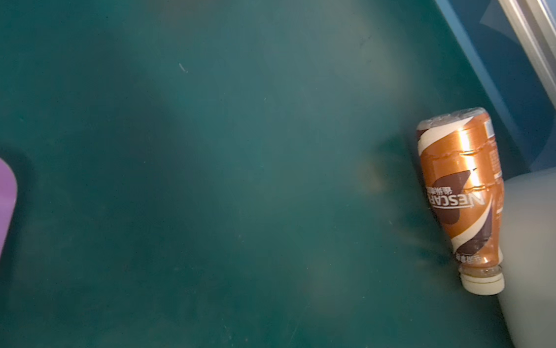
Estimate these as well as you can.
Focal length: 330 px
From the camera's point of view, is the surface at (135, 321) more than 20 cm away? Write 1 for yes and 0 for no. 0
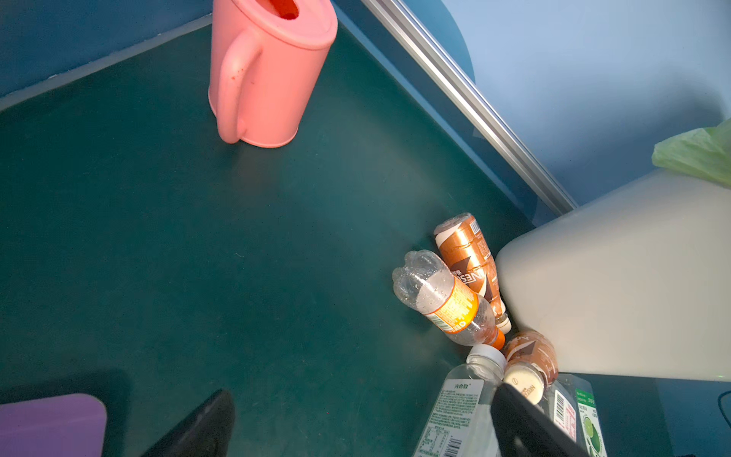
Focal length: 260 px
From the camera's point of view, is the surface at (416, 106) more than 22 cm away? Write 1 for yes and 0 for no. 1
